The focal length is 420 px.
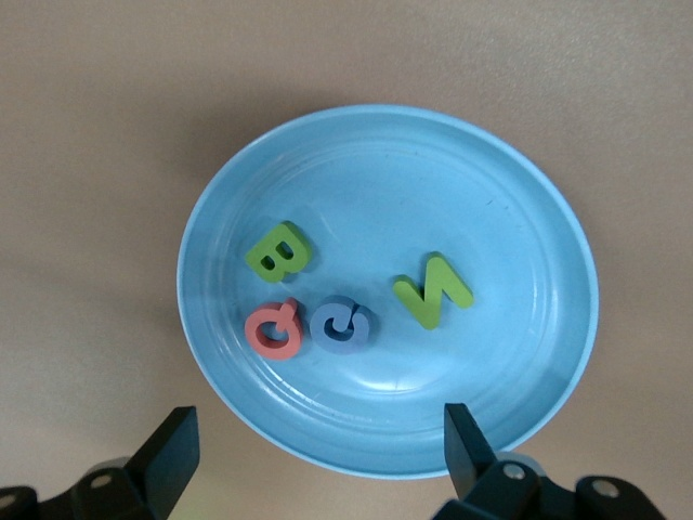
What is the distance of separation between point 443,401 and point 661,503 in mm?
144

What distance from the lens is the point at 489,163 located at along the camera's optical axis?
0.175 meters

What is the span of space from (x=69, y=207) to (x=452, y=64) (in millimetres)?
212

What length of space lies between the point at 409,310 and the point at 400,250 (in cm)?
3.0

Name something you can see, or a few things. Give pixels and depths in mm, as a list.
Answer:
- blue plate [541, 359]: 204 mm

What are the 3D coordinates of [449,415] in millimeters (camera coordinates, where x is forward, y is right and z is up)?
(139, 34, -51)

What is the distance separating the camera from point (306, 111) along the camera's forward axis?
0.631ft

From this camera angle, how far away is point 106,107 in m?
0.206

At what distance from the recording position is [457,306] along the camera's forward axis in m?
0.210

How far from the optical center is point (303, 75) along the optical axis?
0.613ft

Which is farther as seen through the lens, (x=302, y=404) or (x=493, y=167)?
(x=302, y=404)

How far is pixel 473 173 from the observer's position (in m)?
0.182

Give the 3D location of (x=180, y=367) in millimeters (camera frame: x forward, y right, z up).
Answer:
(259, -105, -66)

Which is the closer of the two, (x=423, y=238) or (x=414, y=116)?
(x=414, y=116)

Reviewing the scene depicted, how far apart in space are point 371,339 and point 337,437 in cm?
6.6

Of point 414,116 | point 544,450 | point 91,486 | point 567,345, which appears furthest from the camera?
point 544,450

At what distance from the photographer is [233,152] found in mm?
205

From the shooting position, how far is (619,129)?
0.575 feet
